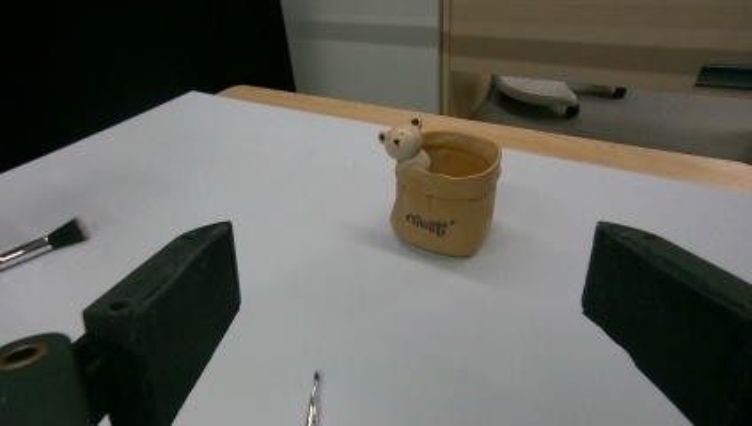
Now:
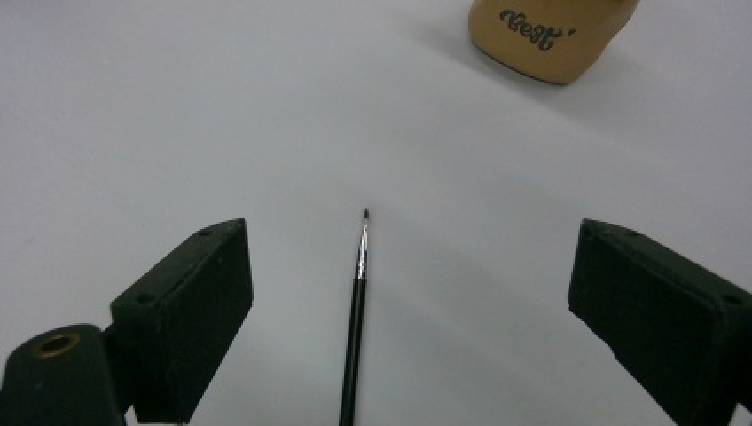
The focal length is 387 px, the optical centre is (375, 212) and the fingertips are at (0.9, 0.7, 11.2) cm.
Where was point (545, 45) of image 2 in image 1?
[440, 232]
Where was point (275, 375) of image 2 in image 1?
out of view
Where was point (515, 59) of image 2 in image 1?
[427, 244]
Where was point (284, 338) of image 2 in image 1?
out of view
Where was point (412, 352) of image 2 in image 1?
out of view
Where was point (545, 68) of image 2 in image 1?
[447, 247]
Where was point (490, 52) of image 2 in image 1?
[411, 242]
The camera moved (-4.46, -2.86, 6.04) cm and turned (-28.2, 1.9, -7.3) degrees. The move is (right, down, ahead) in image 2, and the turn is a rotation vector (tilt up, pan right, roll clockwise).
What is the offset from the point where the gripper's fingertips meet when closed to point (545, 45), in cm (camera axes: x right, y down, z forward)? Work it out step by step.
Match in image 1: (440, 232)
Lens distortion: small
With the camera's turn undone = (440, 232) rotated by (28.2, -1.9, 7.3) degrees = (442, 39)
Shift in x = 442 - 545 = -103 px
Pixels from centre = 442 - 375 = 67 px
Depth = (focal length * move right - pixels from centre * move ahead) / shift = (387 * (-4.46) - 67 * 6.04) / (-103) = (-1726.02 - 404.68) / (-103) = -2130.7 / (-103) = 20.7 cm
Right of the camera = (x - centre x) * depth / focal length = (545 - 375) * 20.7 / 387 = 9.1 cm
Down from the camera = (y - centre y) * depth / focal length = (45 - 212) * 20.7 / 387 = -8.9 cm
Offset = (right, down, depth) - fingertips = (9.1, -8.9, 20.7) - (0.9, 0.7, 11.2) = (8.2, -9.6, 9.5) cm
Between the fingers? no
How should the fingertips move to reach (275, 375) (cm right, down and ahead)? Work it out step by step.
Match in image 1: out of view, so can't triangulate
Estimated depth: about 16.2 cm
Right of the camera = (x - centre x) * depth / focal length = (275 - 375) * 16.2 / 387 = -4.2 cm
Down from the camera = (y - centre y) * depth / focal length = (375 - 212) * 16.2 / 387 = 6.8 cm
Offset = (right, down, depth) - fingertips = (-4.2, 6.8, 16.2) - (0.9, 0.7, 11.2) = (-5.1, 6.1, 5.0) cm
Between the fingers? no
